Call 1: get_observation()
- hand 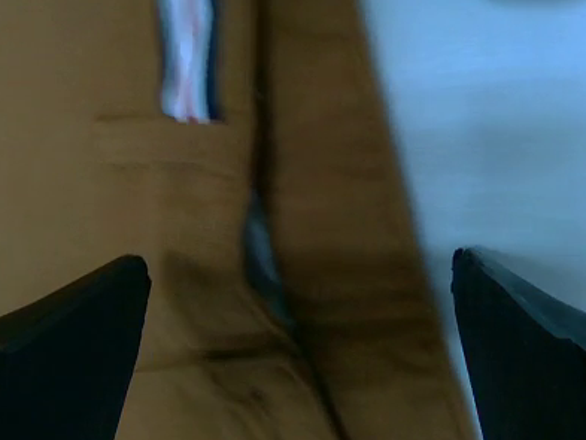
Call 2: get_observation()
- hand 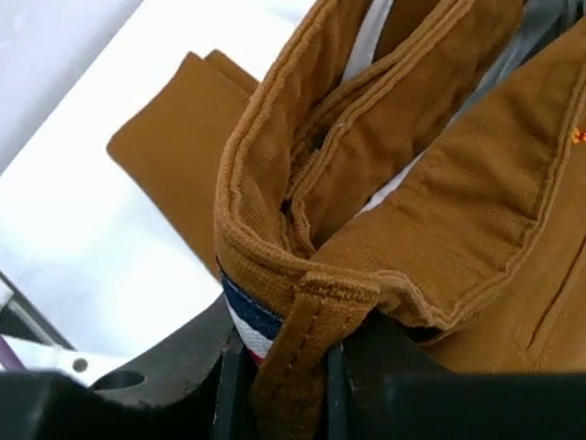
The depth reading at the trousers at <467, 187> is 15.4 centimetres.
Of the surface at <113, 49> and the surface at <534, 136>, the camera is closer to the surface at <534, 136>.
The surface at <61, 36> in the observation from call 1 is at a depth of 17.0 centimetres.
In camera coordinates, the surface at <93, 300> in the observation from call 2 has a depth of 69.9 centimetres.
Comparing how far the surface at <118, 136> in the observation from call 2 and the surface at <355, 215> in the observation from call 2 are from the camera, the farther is the surface at <118, 136> in the observation from call 2.
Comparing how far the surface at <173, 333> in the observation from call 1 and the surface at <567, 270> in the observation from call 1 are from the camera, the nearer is the surface at <567, 270> in the observation from call 1.
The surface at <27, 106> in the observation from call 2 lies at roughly 84.7 centimetres from the camera.
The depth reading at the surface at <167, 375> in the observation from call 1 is 18.5 centimetres.
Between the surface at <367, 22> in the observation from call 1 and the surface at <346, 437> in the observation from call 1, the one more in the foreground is the surface at <367, 22> in the observation from call 1.
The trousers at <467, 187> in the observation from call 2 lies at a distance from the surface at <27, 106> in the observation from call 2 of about 82.7 centimetres.
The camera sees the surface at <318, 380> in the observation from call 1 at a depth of 17.4 centimetres.
